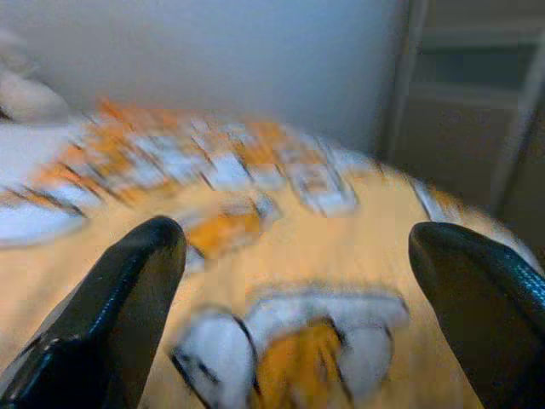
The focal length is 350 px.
Question: Report the depth value at the point at (62, 247). Tell me briefly.
Answer: I'd say 44.0 cm.

Question: Which is further off, the point at (44, 177) or the point at (155, 249)? Tell me briefly.
Answer: Farther: the point at (44, 177)

Question: The point at (457, 218) is it farther from camera than the point at (317, 170)? Write 1 for yes and 0 for no.
Answer: 0

